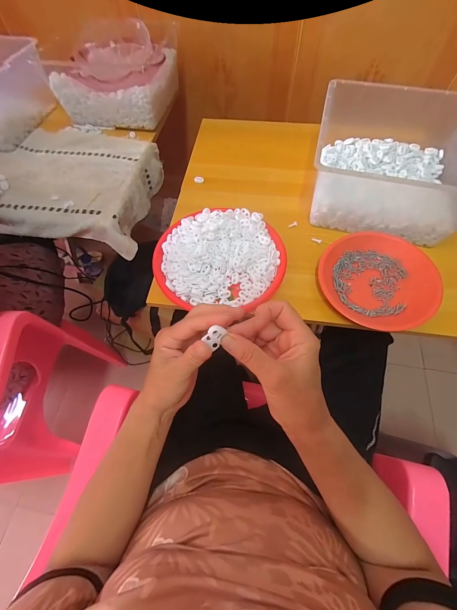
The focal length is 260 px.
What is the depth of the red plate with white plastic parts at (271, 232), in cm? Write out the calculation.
Opposite edges: (151, 262), (286, 261)
True size ≈ 25.8 cm
Apparent size = sqrt((286 - 151)^2 + (262 - 261)^2) = 135 px
Depth = focal length * true size / apparent size = 260 * 25.8 / 135 = 49.7 cm
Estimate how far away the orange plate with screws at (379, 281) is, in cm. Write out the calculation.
Opposite edges: (317, 280), (442, 280)
True size ≈ 22.6 cm
Apparent size = 442 - 317 = 125 px
Depth = focal length * true size / apparent size = 260 * 22.6 / 125 = 47.0 cm
